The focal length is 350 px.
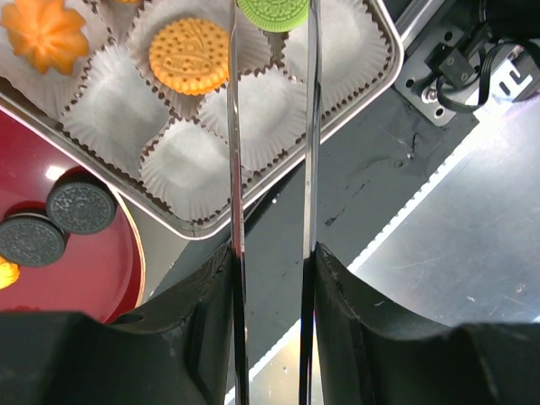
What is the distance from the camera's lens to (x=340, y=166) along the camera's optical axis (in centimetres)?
29.9

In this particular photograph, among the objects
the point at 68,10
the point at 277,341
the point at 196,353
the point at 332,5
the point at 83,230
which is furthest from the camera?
the point at 277,341

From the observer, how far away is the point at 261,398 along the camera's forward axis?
44.9cm

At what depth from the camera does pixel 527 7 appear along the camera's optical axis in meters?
0.216

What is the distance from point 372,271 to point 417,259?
0.176ft

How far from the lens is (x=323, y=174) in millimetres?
301

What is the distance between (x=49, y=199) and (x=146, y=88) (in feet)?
0.346

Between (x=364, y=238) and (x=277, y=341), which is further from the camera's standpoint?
(x=277, y=341)

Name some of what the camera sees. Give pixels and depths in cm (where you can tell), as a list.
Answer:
- green cookie (271, 4)
- tin (395, 52): 21.1 cm

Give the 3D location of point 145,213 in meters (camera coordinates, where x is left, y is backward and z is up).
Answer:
(0.099, -0.281, -0.009)

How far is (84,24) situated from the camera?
0.200 metres

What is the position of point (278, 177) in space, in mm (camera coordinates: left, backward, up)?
(-6, -239, 17)

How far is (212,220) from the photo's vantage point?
0.819 ft

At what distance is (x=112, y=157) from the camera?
22.1cm

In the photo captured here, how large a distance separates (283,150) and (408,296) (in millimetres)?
270

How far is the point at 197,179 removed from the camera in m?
0.266

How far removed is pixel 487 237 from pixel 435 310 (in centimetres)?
11.0

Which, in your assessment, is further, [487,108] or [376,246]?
[376,246]
